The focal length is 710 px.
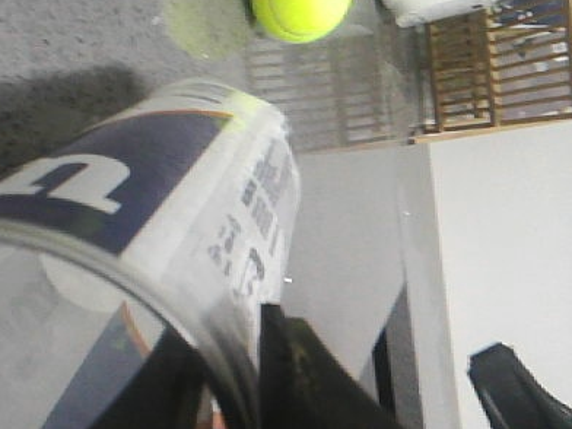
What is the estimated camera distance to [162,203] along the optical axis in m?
0.126

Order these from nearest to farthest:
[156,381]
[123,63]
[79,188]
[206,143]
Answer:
[156,381]
[79,188]
[206,143]
[123,63]

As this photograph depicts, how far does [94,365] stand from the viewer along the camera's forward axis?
0.584 ft

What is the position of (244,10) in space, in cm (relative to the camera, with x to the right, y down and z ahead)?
(-2.6, -12.5, 43.8)

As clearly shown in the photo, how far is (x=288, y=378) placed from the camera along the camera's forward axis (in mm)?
98

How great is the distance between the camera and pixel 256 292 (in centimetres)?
13.9

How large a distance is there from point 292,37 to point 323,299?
0.686 feet

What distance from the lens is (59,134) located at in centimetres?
24.1

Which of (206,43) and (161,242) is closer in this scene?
(161,242)

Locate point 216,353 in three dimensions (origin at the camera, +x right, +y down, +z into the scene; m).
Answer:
(-0.010, 0.021, 0.107)

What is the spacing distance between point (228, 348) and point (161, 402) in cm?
2.3

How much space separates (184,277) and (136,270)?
11 millimetres

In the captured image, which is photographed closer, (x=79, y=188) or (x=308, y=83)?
(x=79, y=188)

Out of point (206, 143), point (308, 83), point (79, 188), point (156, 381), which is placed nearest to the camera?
point (156, 381)

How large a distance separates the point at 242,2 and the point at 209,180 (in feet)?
1.029

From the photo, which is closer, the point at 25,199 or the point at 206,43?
the point at 25,199

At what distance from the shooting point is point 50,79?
0.238 m

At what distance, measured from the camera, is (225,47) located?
1.322ft

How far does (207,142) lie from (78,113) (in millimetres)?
106

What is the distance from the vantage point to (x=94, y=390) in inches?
6.78

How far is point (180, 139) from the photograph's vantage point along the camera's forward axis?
159 mm

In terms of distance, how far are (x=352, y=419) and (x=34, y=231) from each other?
0.052 m

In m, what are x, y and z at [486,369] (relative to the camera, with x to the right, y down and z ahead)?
(0.110, 0.086, 0.407)
